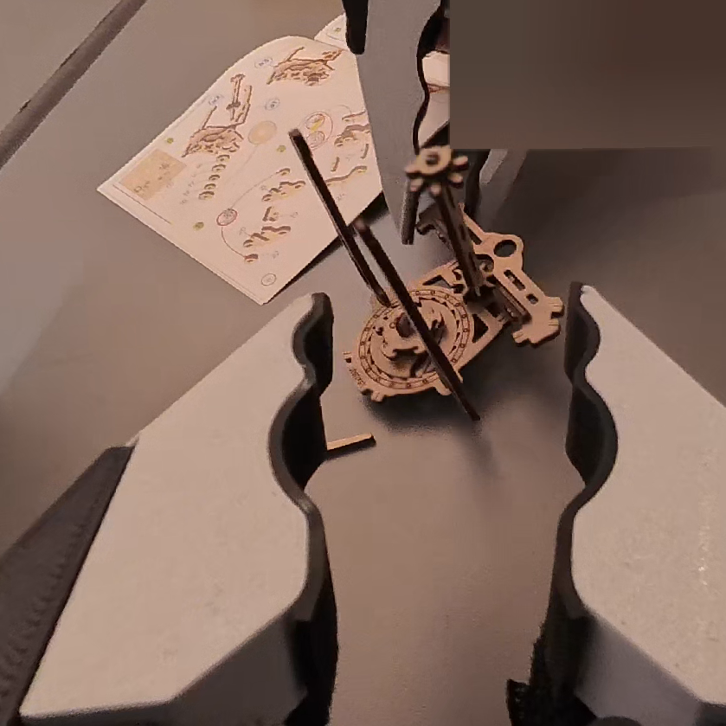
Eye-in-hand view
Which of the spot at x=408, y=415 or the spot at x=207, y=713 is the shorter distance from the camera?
The spot at x=207, y=713
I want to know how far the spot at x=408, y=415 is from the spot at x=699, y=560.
162 mm
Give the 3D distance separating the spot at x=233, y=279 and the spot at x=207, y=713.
245 mm
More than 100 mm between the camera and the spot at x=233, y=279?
Yep
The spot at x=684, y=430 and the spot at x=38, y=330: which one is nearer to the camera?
The spot at x=684, y=430
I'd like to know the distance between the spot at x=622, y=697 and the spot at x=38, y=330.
297 mm
